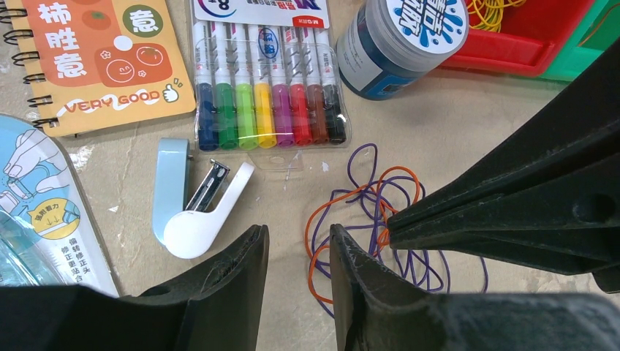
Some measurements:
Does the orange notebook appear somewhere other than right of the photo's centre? Yes
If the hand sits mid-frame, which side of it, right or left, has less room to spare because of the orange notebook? Left
